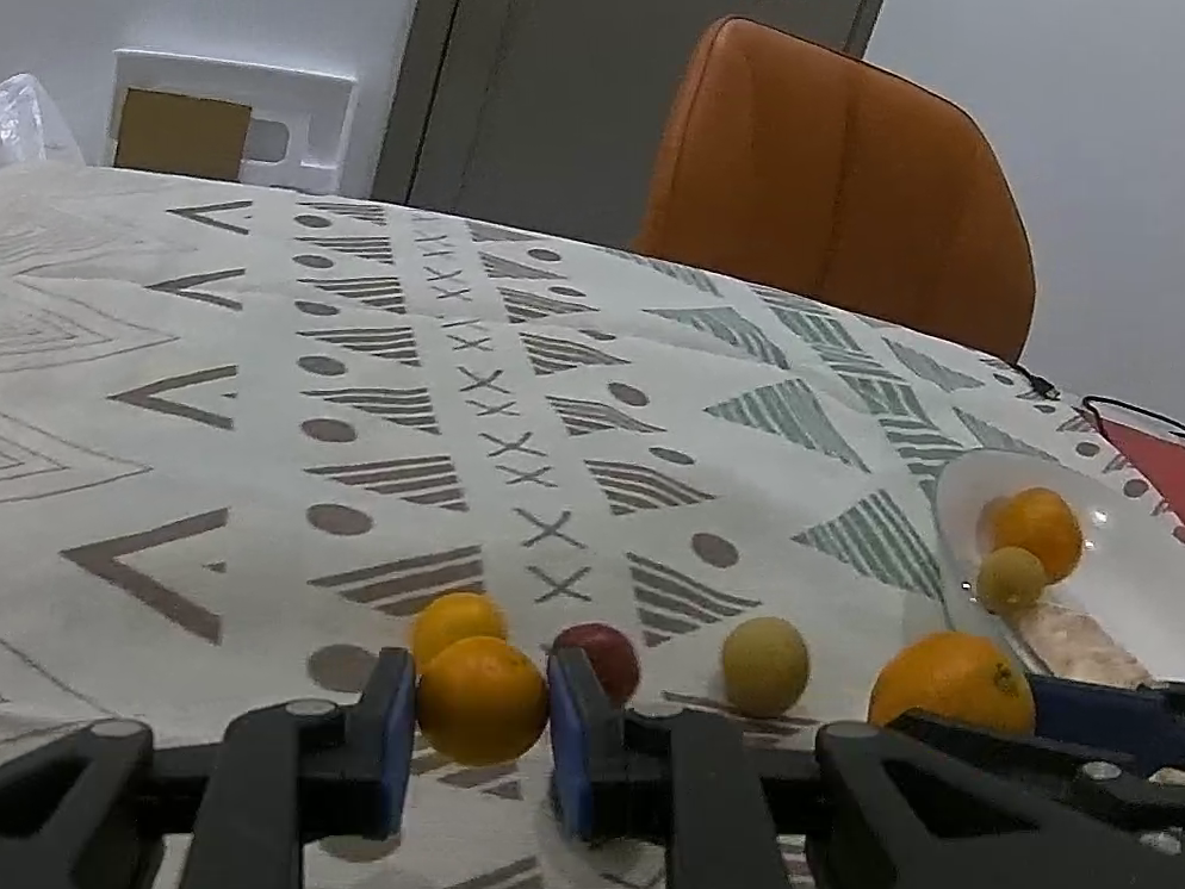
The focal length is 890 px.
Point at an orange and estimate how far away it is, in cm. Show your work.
Position in the image: (479, 694)
Endpoints: (482, 636), (482, 765)
Size in pixels = 765 - 636 = 129 px
True size ~ 2.2 cm
Distance from the camera = focal length * true size / size in pixels = 890 * 2.2 / 129 = 15.2 cm
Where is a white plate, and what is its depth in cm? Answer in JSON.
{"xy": [1161, 602], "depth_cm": 31.5}
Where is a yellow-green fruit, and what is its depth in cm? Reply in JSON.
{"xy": [764, 656], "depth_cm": 22.9}
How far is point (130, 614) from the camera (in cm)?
20.3
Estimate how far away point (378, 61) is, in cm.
151.0
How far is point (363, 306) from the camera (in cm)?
37.1
